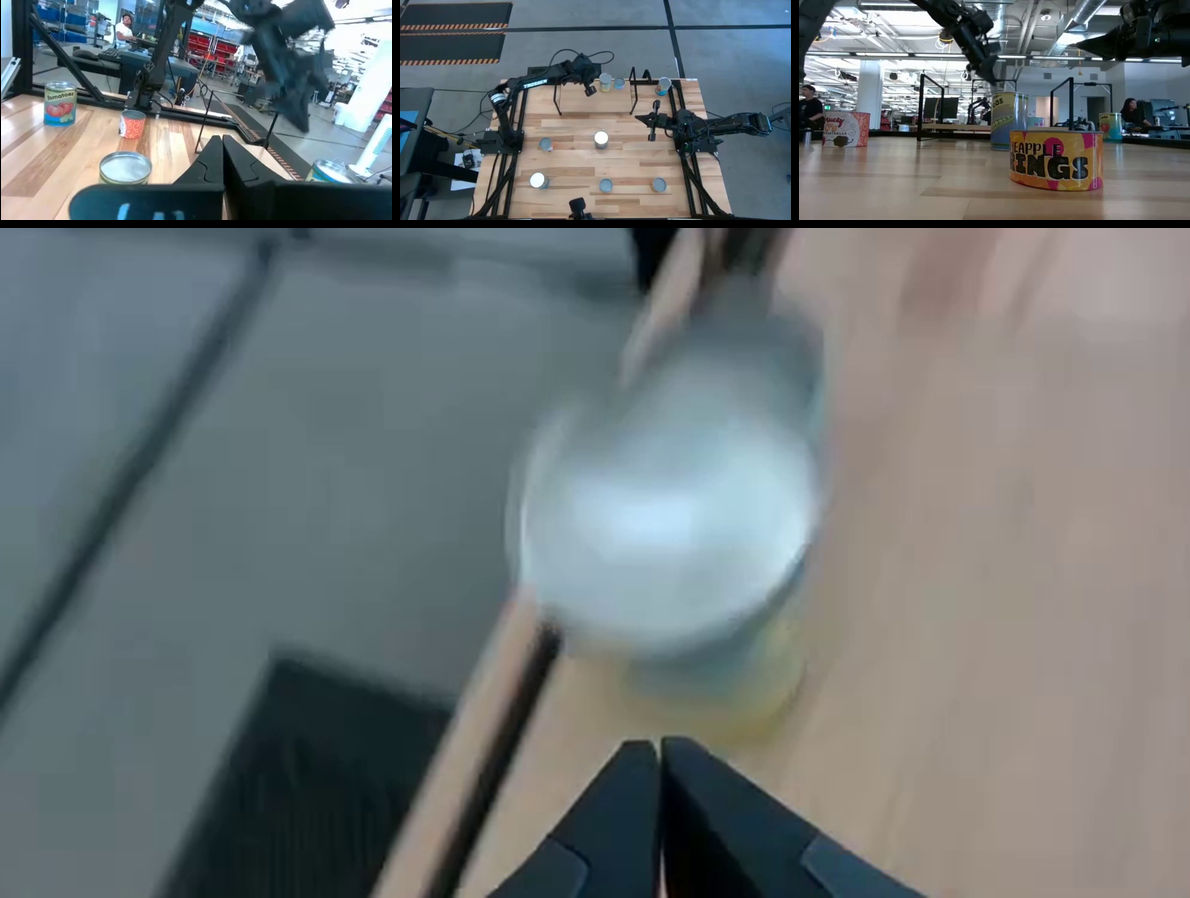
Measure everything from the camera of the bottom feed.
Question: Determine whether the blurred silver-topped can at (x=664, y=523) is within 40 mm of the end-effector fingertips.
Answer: No.

